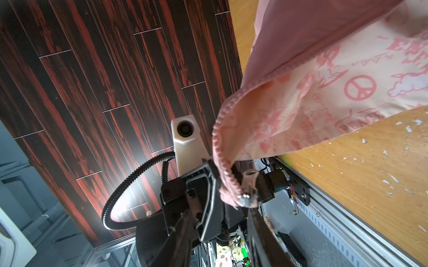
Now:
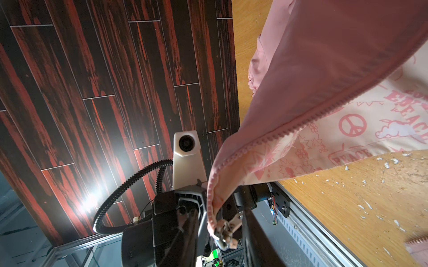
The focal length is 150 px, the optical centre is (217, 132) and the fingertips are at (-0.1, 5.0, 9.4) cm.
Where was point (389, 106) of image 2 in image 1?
[400, 58]
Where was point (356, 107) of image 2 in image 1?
[362, 67]
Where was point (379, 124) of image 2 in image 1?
[391, 81]
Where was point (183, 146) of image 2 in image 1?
[182, 132]
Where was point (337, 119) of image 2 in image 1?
[341, 84]
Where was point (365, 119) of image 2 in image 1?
[374, 78]
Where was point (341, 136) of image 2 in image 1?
[348, 102]
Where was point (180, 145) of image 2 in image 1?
[179, 131]
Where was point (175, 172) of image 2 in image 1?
[179, 159]
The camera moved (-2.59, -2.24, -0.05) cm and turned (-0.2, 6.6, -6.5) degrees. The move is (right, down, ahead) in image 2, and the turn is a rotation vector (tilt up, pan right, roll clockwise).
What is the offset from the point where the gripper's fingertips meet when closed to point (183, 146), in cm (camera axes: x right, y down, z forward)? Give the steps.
Same point in image 1: (182, 132)
Lens distortion: small
Without the rotation = (182, 132) rotated by (0.2, -6.6, 6.5) degrees = (163, 126)
Disparity in x = 163 − 183 = -20 px
Pixels from centre = 163 − 217 = -54 px
Depth = (focal length × move right − pixels from centre × move ahead) ÷ disparity = (150 × (-2.59) − (-54) × (-0.05)) ÷ (-20) = (-388.5 − 2.7) ÷ (-20) = -391.2 ÷ (-20) = 19.6 cm
Right of the camera ≈ -4.6 cm
Down from the camera ≈ 1.8 cm
From the fingertips = (right, down, depth) − fingertips = (-4.6, 1.8, 19.6) − (-0.1, 5.0, 9.4) = (-4.5, -3.2, 10.2) cm
Between the fingers? no
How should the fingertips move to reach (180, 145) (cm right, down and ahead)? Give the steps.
Same point in image 1: (179, 131)
Lens distortion: small
Without the rotation = (179, 131) rotated by (0.2, -6.6, 6.5) degrees = (160, 125)
Disparity in x = 160 − 180 = -20 px
Pixels from centre = 160 − 217 = -57 px
Depth = (focal length × move right − pixels from centre × move ahead) ÷ disparity = (150 × (-2.59) − (-57) × (-0.05)) ÷ (-20) = (-388.5 − 2.85) ÷ (-20) = -391.35 ÷ (-20) = 19.6 cm
Right of the camera = (x − centre x) × depth ÷ focal length = (180 − 217) × 19.6 ÷ 150 = -4.8 cm
Down from the camera = (y − centre y) × depth ÷ focal length = (145 − 132) × 19.6 ÷ 150 = 1.7 cm
From the fingertips = (right, down, depth) − fingertips = (-4.8, 1.7, 19.6) − (-0.1, 5.0, 9.4) = (-4.7, -3.3, 10.2) cm
Between the fingers? no
